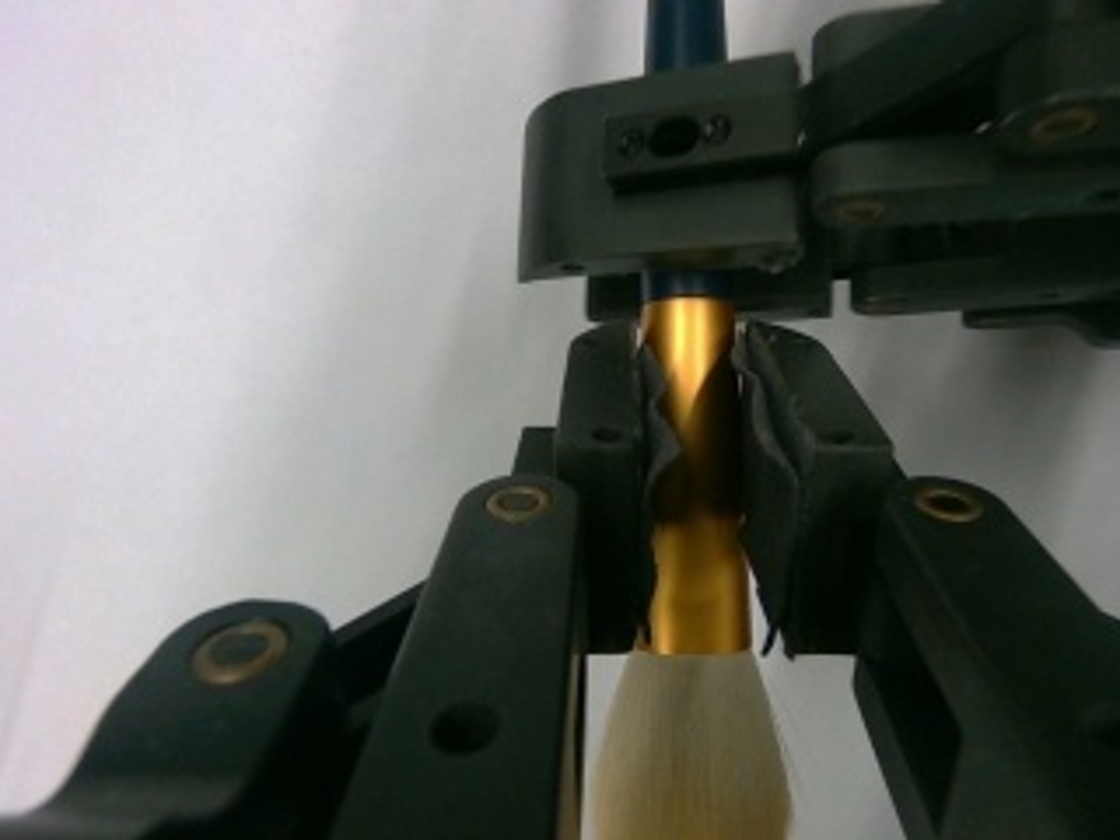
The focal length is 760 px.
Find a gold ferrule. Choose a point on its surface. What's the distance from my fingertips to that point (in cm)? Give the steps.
Where the fingertips would meet: at (674, 387), depth ≈ 10.8 cm
Gold ferrule: at (698, 603), depth ≈ 9.2 cm
Forward = object depth - fingertip depth = 9.2 - 10.8 = -1.6 cm
Right of the fingertips ≈ 0.2 cm
Down from the fingertips ≈ 2.7 cm
Distance = √(forward² + right² + down²) = √((-1.6)² + 0.2² + 2.7²) = 3.1 cm
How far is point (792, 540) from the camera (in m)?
0.077
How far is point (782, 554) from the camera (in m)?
0.080
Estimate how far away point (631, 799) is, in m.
0.092
